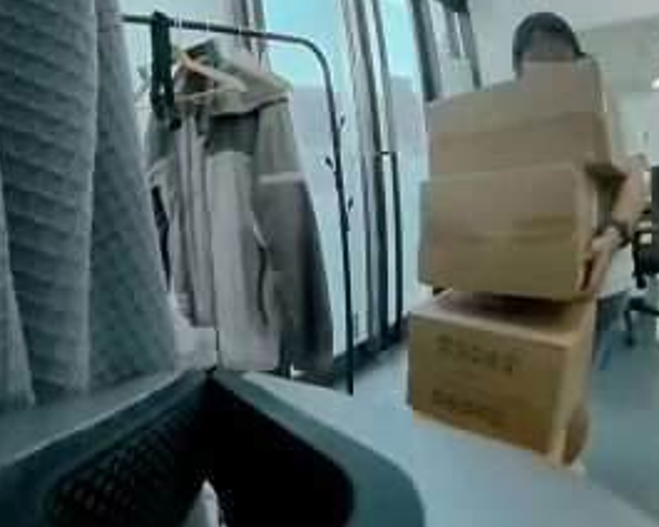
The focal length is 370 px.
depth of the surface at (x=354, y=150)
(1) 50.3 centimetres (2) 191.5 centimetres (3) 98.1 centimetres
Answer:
2
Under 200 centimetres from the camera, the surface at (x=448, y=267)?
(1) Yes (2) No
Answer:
1
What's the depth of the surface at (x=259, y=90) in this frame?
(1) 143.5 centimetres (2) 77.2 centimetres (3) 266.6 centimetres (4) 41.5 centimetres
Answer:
2
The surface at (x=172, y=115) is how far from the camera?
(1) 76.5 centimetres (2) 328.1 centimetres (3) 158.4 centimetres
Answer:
1
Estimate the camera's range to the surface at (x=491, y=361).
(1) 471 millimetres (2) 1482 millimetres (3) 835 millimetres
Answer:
3
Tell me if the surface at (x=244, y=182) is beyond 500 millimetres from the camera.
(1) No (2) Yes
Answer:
2
